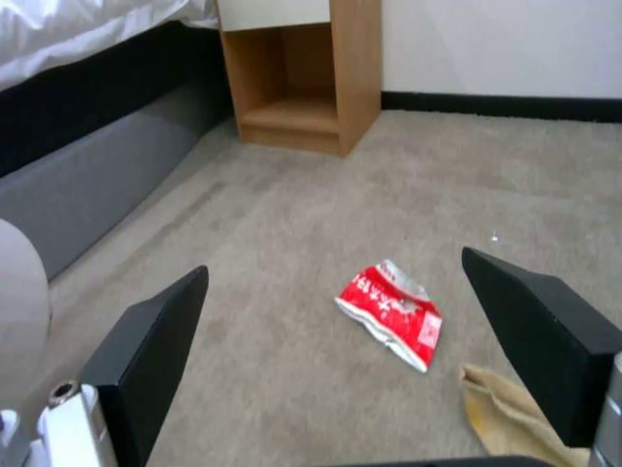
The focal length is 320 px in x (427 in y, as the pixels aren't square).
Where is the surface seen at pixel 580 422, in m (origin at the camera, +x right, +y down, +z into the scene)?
(0.067, 0.036, 0.079)

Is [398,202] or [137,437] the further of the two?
[398,202]

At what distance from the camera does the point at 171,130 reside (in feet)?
3.321

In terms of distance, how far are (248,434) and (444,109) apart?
93.8 cm

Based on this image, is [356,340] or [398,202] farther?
[398,202]

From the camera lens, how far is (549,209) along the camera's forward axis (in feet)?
2.081

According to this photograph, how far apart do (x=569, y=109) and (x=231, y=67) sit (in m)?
0.974

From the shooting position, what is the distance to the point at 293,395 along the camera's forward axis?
444 mm

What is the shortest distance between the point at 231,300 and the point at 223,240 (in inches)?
6.53

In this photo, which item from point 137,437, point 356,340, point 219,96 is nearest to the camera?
point 137,437

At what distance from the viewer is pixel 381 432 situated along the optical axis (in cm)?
39.3

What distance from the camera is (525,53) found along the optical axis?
0.870 m

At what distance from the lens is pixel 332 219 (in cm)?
71.9

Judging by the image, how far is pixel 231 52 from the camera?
0.987m

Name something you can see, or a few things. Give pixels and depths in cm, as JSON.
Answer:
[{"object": "red-white packet", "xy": [389, 315], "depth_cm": 49.1}, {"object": "tan paper bag", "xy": [505, 408], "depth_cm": 34.4}]

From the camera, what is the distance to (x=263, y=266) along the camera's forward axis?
64.0 centimetres

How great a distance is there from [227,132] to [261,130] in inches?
8.33

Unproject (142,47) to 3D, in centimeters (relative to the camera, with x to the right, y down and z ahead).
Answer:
(-43.3, -35.3, 81.9)
